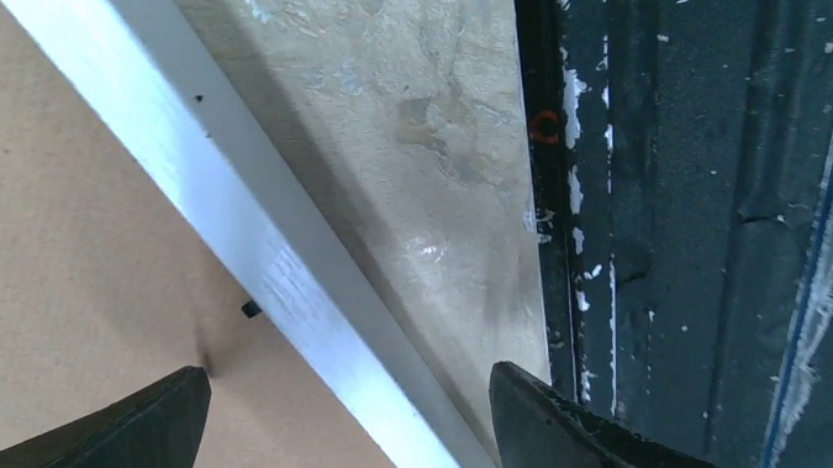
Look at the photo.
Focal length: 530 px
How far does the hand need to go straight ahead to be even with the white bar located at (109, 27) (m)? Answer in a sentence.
Along the tool axis, the white bar located at (109, 27) sits beyond the tool tip by 0.023 metres.
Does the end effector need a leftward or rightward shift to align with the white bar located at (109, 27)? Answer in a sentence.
Relative to the end effector, the white bar located at (109, 27) falls on the left.
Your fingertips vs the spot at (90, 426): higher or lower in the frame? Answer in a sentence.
In the frame, the fingertips appear higher than the spot at (90, 426).
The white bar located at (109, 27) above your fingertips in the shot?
Yes.
